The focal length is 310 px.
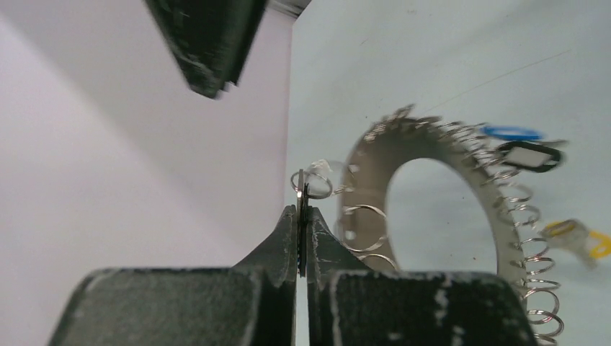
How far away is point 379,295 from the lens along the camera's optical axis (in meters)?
0.033

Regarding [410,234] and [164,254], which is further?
[164,254]

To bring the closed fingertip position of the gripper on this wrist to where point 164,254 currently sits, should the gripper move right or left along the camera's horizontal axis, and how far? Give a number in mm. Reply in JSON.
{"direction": "left", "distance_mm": 296}

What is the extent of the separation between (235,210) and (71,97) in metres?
0.399

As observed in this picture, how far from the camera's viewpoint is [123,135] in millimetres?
642

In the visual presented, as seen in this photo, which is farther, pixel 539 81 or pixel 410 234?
pixel 410 234

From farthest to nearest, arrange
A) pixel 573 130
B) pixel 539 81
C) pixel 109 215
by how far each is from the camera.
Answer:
1. pixel 109 215
2. pixel 539 81
3. pixel 573 130

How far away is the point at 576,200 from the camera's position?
0.270 m

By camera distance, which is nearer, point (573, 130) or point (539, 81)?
point (573, 130)

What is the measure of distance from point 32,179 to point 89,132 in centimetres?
12.6

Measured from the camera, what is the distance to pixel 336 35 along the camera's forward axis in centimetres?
67.0

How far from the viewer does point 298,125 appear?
768 mm

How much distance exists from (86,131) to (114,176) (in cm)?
10.3

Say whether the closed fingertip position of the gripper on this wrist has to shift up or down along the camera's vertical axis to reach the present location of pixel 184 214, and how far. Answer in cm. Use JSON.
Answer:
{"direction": "down", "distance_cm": 7.0}

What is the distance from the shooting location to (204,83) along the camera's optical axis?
0.119m

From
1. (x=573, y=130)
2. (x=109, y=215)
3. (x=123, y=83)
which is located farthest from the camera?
(x=123, y=83)

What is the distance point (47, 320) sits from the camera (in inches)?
21.15

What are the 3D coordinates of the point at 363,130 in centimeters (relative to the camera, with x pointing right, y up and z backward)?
(9.8, 7.6, -54.3)

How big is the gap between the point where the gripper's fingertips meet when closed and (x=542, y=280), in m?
0.269

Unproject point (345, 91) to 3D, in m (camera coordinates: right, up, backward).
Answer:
(0.074, 0.160, -0.607)

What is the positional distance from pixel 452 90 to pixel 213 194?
1.744ft

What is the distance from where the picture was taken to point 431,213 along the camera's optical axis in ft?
1.309

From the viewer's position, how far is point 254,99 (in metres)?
0.802

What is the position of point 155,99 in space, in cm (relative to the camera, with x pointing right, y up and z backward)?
(-33.7, 16.4, -68.5)

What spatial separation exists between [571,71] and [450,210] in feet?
0.592

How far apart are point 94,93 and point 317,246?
720mm

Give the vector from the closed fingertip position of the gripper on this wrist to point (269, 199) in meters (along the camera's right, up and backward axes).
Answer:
(-0.093, -0.045, -0.624)
